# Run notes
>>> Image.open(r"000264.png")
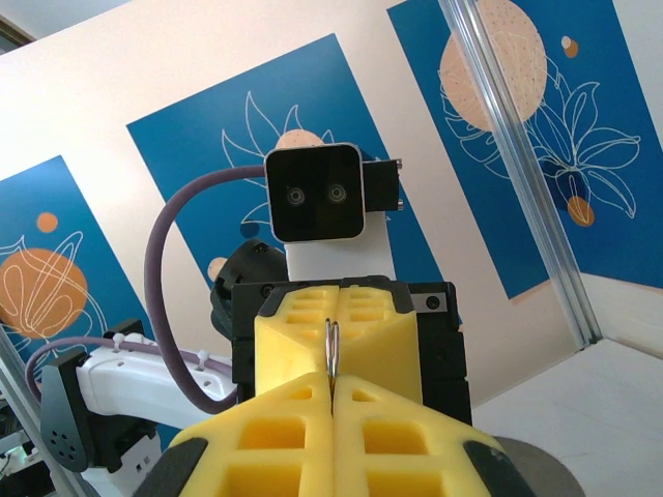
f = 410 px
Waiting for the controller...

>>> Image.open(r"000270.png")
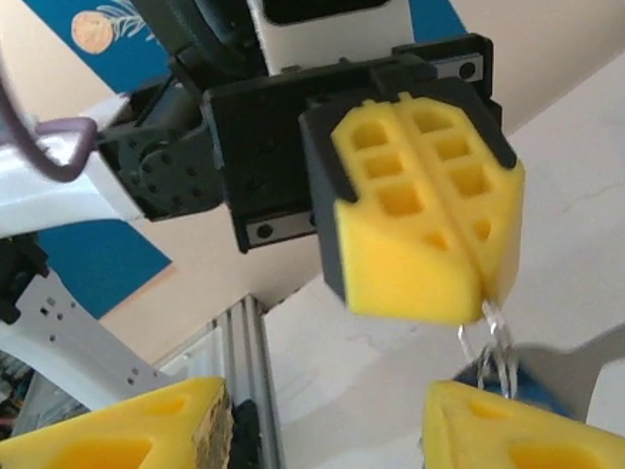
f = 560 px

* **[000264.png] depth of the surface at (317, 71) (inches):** 29
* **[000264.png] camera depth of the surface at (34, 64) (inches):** 27
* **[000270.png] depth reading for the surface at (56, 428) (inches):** 3
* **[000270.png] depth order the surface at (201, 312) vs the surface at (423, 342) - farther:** surface at (201, 312)
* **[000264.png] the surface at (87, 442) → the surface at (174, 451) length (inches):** 15
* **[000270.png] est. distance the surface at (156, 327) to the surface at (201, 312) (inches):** 3
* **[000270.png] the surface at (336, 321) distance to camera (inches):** 29
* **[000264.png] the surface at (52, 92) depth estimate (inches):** 27
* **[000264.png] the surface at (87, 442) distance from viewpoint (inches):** 14
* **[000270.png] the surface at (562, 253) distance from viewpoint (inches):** 23
